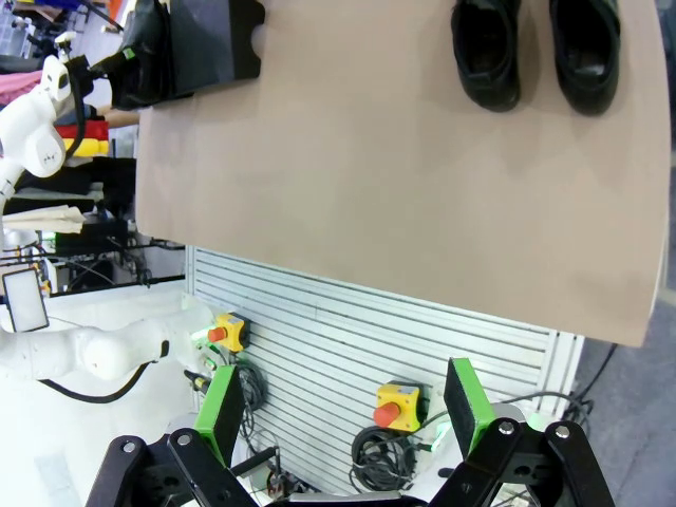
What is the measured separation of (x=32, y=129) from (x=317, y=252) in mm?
597

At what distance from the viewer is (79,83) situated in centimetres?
56.7

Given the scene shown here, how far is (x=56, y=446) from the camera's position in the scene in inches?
37.43

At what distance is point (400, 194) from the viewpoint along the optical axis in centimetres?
52.8

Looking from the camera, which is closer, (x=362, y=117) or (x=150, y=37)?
(x=362, y=117)

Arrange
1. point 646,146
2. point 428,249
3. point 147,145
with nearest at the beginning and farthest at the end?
point 646,146 < point 428,249 < point 147,145

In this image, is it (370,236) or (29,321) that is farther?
(29,321)

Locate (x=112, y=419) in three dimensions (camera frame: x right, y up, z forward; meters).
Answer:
(-0.842, -0.588, 1.164)

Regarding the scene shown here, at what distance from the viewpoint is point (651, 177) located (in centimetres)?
33.0

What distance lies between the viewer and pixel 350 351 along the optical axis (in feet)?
2.576

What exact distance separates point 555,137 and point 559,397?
0.410 m

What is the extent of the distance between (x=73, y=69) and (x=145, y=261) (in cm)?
256.8

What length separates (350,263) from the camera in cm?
59.3

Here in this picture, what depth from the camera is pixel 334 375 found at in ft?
2.687

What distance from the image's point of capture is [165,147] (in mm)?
892

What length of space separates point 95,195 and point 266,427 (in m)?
1.637

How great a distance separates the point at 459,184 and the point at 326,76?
0.287 m

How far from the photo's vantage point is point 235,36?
0.600 meters

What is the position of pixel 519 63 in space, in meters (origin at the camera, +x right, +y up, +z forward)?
(0.227, 0.250, 0.404)

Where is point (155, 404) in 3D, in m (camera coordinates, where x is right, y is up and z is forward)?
(-0.702, -0.545, 1.281)

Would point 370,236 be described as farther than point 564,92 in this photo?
Yes

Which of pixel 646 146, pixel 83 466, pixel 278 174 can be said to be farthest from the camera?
pixel 83 466

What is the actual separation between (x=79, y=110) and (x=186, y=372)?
89.8 cm
